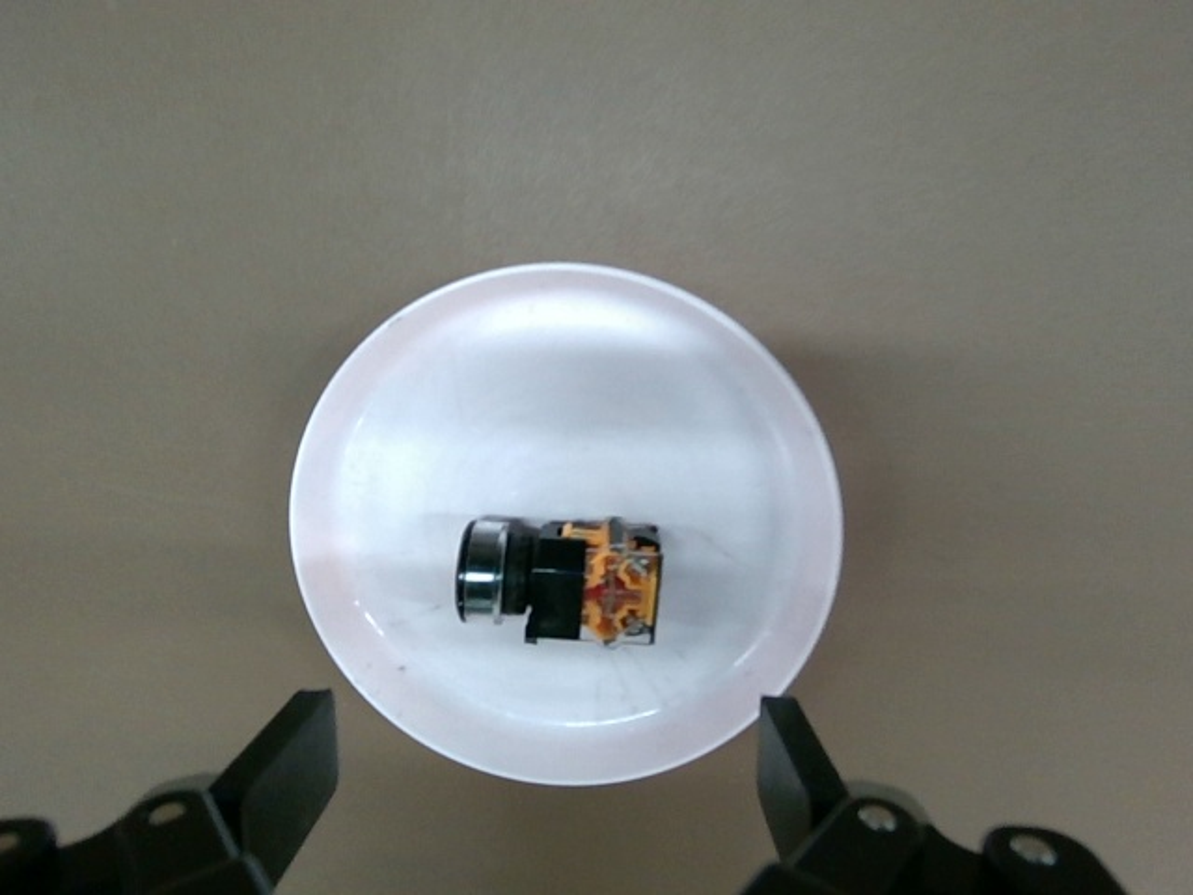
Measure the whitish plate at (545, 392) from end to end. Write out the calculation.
Physical size ≈ 18.4 cm
Opposite edges: (291, 523), (841, 523)
Size in the image = 841 - 291 = 550 px
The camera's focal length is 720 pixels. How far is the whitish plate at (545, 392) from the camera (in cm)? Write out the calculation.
Distance = focal length × physical size / size in the image = 720 × 18.4 / 550 = 24.1 cm
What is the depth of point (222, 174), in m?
0.240
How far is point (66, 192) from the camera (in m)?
0.243
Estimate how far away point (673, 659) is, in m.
0.268
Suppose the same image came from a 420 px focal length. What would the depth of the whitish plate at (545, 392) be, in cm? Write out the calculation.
Distance = focal length × physical size / size in the image = 420 × 18.4 / 550 = 14.1 cm
